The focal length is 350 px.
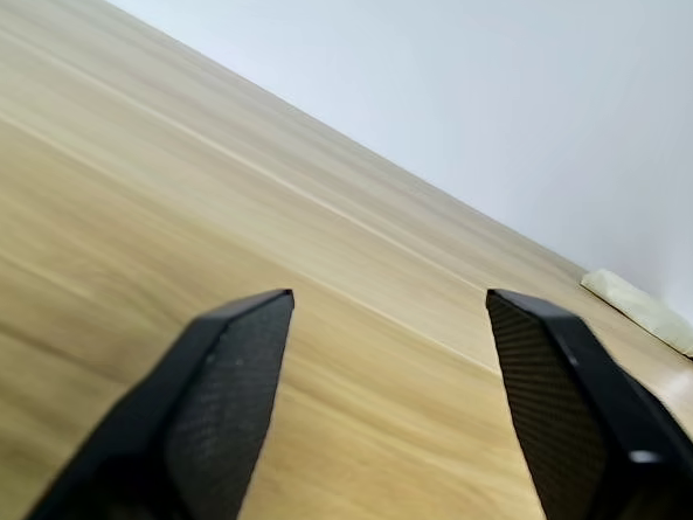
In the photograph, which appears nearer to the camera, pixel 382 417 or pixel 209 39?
pixel 382 417

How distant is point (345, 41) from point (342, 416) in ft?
1.774

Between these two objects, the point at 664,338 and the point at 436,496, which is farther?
the point at 664,338

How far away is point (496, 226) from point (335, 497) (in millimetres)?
573

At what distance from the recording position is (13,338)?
10.5 cm

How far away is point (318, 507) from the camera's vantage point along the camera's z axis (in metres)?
0.105

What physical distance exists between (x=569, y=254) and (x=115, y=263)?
2.259 feet

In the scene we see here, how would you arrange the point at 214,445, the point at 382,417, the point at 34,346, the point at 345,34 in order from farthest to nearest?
the point at 345,34
the point at 382,417
the point at 34,346
the point at 214,445

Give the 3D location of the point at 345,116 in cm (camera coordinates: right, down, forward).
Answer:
(-0.2, -22.6, 56.9)

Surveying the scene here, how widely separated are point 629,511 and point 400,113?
1.899 feet

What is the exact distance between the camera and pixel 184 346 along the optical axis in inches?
2.55

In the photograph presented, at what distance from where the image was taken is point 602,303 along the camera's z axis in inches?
21.45

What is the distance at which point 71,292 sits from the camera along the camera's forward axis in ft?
0.418

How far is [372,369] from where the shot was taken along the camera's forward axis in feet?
0.555

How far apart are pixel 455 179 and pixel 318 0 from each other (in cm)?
32.8

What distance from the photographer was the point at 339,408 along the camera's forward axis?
0.462 feet

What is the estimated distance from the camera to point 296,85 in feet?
1.821

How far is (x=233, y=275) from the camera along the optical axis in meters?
0.177

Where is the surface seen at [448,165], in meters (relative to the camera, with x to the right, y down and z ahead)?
(0.168, -0.156, 0.589)

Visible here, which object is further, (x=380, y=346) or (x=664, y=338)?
(x=664, y=338)

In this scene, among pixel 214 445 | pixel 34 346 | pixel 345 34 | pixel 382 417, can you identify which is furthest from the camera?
pixel 345 34

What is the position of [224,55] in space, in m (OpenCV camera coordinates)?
(-0.182, -0.306, 0.548)

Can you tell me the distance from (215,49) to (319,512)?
61.7 cm
